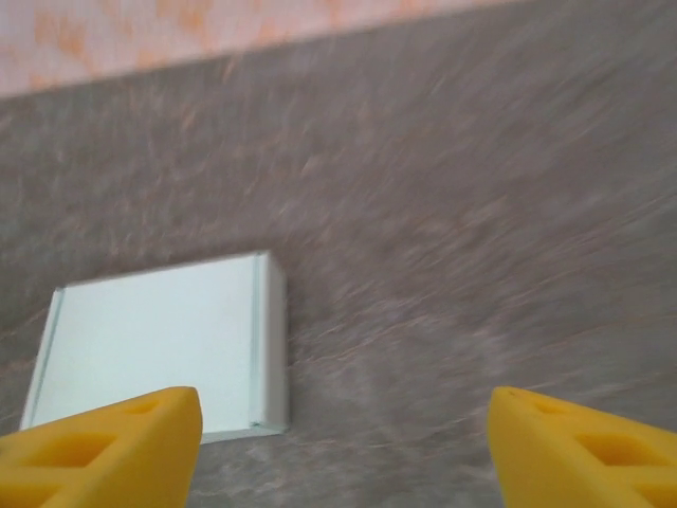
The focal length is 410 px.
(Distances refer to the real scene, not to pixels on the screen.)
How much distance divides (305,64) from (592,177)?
0.261 meters

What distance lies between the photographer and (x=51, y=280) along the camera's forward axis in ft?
1.120

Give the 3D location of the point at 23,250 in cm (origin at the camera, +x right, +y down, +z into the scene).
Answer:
(-28.2, 0.0, 36.2)

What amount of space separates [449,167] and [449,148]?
17mm

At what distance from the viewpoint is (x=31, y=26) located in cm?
41.7

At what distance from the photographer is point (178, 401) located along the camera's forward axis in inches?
3.27

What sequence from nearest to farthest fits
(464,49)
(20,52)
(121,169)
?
(464,49), (121,169), (20,52)

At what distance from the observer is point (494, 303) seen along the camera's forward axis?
0.842 ft

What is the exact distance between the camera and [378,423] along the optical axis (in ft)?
0.796

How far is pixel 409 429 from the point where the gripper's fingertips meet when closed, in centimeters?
16.4

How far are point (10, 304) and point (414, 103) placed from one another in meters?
0.373

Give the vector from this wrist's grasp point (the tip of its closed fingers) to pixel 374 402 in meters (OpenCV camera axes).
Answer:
(0.019, 0.056, 0.154)

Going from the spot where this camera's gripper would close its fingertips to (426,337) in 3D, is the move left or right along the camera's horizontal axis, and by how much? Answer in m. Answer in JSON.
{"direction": "right", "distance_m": 0.052}

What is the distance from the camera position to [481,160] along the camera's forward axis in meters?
0.301

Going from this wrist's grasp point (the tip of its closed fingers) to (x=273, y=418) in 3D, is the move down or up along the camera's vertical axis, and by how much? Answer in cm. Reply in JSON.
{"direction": "down", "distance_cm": 5.9}

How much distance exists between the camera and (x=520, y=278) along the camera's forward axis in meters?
0.259

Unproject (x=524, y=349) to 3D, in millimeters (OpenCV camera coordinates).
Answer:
(107, 58, 242)

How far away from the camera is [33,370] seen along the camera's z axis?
30.9cm

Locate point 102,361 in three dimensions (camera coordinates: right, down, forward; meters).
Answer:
(-0.147, 0.068, 0.251)

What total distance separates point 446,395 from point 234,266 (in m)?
0.150

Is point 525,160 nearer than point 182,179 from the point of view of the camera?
Yes

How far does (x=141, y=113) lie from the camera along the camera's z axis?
40.4 centimetres

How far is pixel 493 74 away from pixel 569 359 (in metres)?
0.226

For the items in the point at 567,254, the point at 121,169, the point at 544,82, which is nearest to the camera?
the point at 567,254

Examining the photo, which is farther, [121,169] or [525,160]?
[121,169]

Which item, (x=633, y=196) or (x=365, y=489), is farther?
(x=633, y=196)

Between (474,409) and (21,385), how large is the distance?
323 millimetres
